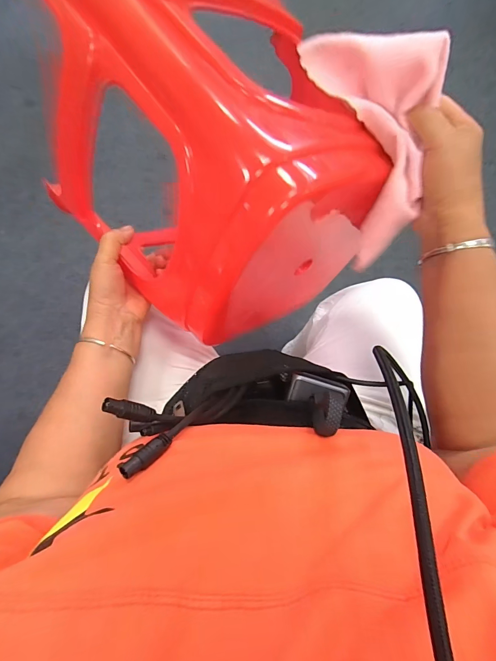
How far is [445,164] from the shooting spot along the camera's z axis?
28.4 cm

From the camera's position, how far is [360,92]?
30.1 cm

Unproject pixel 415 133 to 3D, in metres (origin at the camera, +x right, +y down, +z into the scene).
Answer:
(0.141, -0.166, 0.291)

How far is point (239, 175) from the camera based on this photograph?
253 mm

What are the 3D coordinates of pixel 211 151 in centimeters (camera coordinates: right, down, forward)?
(-2.7, -13.1, 25.4)

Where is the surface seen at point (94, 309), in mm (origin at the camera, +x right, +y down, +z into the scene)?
(-161, -22, 362)

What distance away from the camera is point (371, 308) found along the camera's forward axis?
49.1cm

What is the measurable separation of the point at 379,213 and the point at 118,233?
0.876ft

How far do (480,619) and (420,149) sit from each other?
1.027ft

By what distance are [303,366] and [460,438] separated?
0.165 meters

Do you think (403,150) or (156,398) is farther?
(156,398)

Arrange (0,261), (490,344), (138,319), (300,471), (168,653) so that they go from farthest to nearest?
1. (0,261)
2. (138,319)
3. (490,344)
4. (300,471)
5. (168,653)

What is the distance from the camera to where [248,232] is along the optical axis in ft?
0.854

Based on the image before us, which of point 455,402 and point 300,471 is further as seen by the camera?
point 455,402

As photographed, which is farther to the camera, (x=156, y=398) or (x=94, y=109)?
(x=156, y=398)

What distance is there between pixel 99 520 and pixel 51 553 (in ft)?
0.069

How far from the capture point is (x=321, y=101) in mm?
303

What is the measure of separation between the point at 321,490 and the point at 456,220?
24.9cm

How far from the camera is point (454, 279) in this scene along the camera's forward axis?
300 millimetres

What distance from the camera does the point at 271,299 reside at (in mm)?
428

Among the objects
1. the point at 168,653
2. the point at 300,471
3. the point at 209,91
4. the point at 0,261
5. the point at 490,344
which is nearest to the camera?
the point at 168,653

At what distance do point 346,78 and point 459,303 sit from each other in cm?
22.0

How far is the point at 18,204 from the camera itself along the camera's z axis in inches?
40.12
